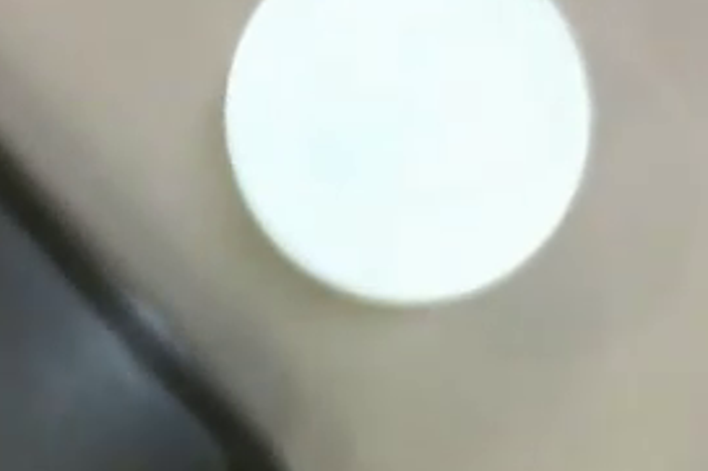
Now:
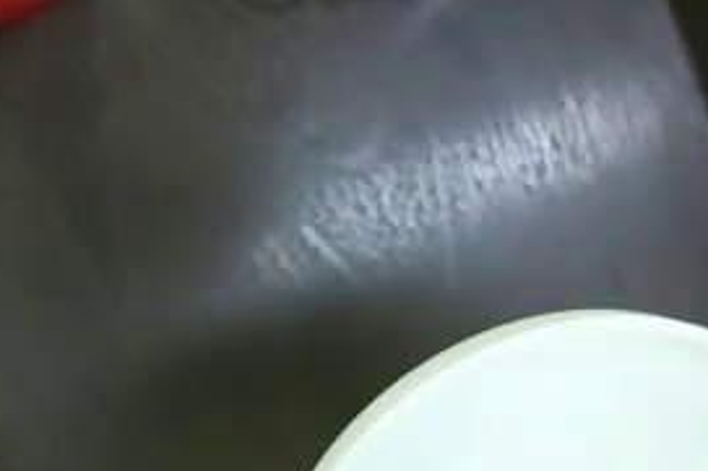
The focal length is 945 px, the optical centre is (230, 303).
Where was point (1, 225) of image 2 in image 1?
out of view
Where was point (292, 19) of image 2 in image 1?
out of view
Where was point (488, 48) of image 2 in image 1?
out of view
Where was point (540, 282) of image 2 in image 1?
out of view
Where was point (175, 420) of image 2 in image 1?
out of view
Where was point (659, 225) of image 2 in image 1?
out of view
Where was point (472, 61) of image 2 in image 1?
out of view
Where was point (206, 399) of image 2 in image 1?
out of view
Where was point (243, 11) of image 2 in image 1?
out of view
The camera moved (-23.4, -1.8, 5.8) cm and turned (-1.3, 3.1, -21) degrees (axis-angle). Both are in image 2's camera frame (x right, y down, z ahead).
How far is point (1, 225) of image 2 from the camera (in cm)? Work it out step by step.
Same point in image 1: out of view, so can't triangulate
Depth ≈ 27.3 cm
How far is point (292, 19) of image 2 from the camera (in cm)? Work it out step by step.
Same point in image 1: out of view, so can't triangulate
Depth ≈ 26.8 cm
